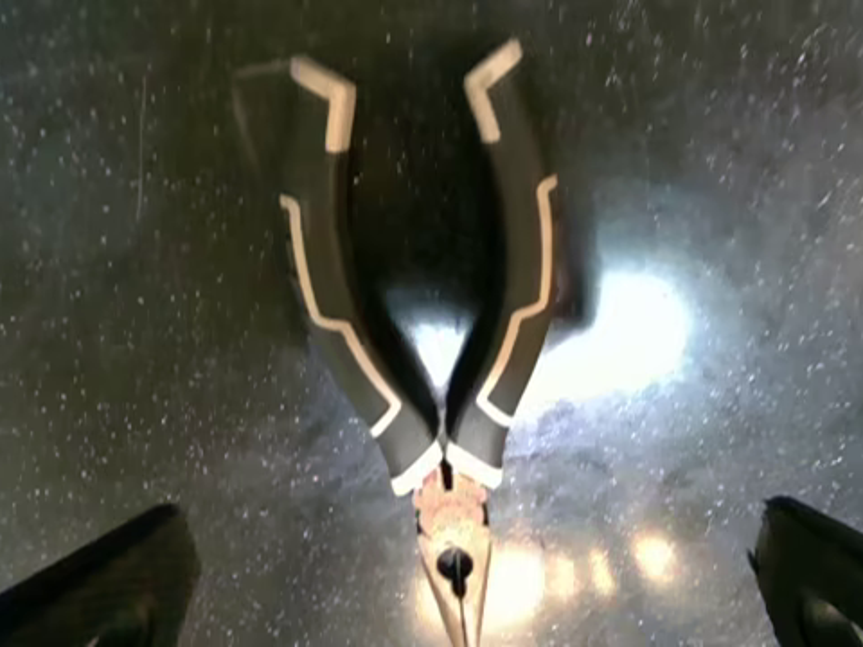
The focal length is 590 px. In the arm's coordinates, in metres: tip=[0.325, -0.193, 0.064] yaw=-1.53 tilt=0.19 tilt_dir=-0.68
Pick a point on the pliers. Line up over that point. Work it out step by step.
Pliers: at (443, 452)
Where the gripper would land: (452, 428)
Error right in the picture ≈ -0.002 m
Error up in the picture ≈ -0.008 m
Picture right, in the arm's axes = (cos(yaw), sin(yaw)) = (cos(-1.53), sin(-1.53)) = (0.041, -0.999)
Picture up, in the arm's axes = (-sin(yaw), cos(yaw)) = (0.999, 0.041)
Move = error right × picture right + error up × picture up = -0.002 × (0.041, -0.999) + (-0.008) × (0.999, 0.041) = (-0.008, 0.002) m
New position = tip + move = (0.325, -0.193) + (-0.008, 0.002) = (0.317, -0.191) m
Distance to move = √((-0.008)² + 0.002²) = 0.008 m
Already lined up (within 0.02 m)? 0.008 < 0.02, so yes
